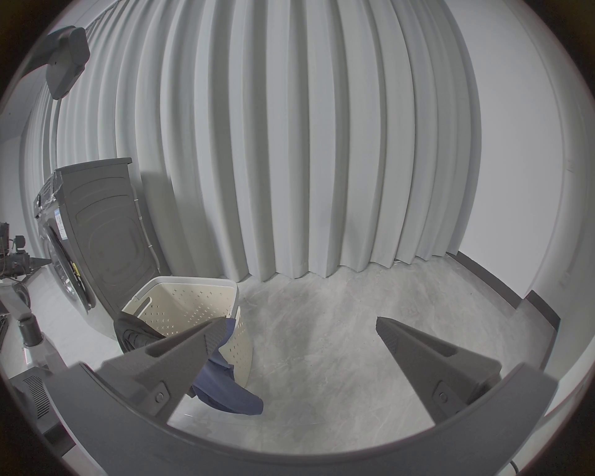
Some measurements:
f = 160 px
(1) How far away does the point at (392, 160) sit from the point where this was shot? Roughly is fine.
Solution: 79 cm or so.
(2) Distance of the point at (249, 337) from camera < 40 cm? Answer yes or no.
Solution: no
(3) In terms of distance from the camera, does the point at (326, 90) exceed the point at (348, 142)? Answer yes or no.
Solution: no
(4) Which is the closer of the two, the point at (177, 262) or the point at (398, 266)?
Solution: The point at (177, 262) is in front.
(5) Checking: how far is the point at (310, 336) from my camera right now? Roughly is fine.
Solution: Close to 65 cm.
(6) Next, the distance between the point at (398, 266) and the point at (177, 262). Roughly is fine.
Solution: Best guess: 155 cm.
